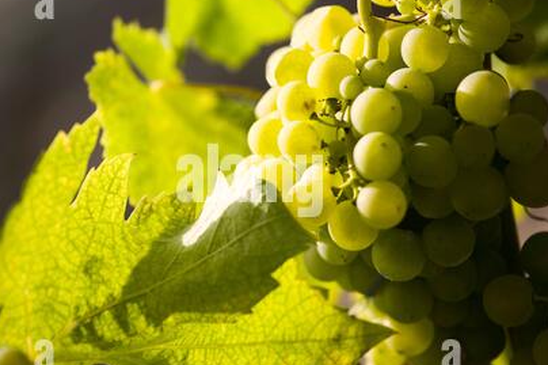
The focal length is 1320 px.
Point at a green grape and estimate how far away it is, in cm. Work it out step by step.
Position in the image: (312, 197)
Opposite edges: (308, 228), (318, 164)
Apparent size = √((318 - 308)² + (228 - 164)²) = 65 px
True size ≈ 1.7 cm
Distance = focal length × true size / apparent size = 1320 × 1.7 / 65 = 34.5 cm
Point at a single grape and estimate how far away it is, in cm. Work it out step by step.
Position in the image: (483, 98)
Opposite edges: (479, 125), (487, 71)
Apparent size = √((487 - 479)² + (125 - 71)²) = 55 px
True size ≈ 1.4 cm
Distance = focal length × true size / apparent size = 1320 × 1.4 / 55 = 33.6 cm
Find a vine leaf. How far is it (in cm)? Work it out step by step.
Position in the image: (250, 343)
Opposite edges: (65, 360), (388, 330)
Apparent size = √((388 - 65)² + (360 - 330)²) = 324 px
True size ≈ 8.6 cm
Distance = focal length × true size / apparent size = 1320 × 8.6 / 324 = 35.0 cm
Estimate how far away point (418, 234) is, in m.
0.359
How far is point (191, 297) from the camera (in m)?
0.331
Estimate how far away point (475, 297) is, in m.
0.377
